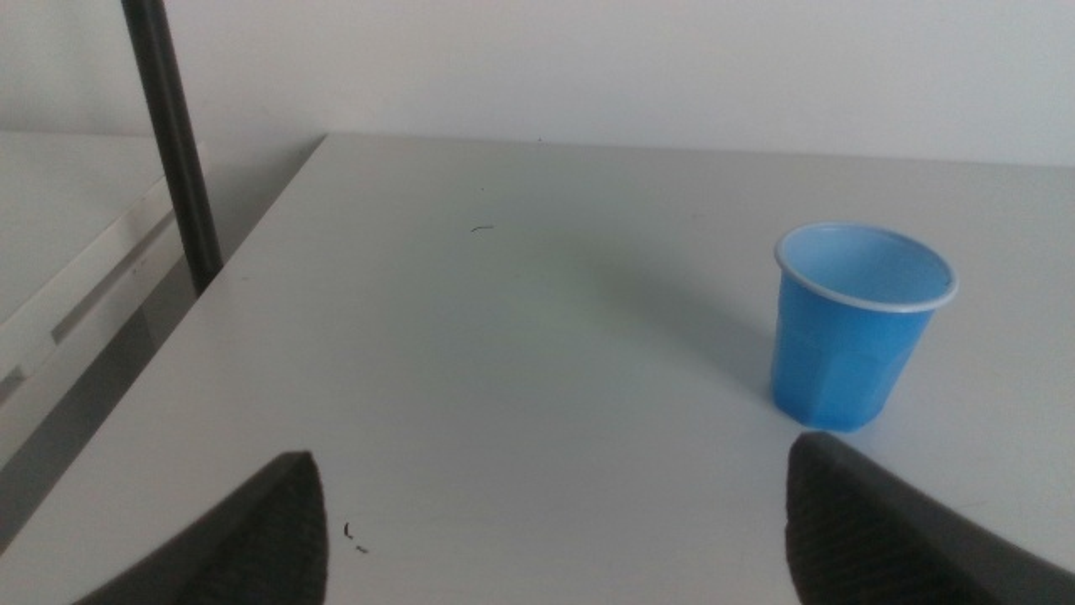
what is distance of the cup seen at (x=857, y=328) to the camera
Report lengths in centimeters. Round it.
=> 31
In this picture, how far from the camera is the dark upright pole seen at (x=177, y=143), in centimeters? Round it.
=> 42
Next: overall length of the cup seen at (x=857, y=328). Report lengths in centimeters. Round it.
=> 9
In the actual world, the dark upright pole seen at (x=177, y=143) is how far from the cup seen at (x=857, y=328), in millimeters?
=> 359
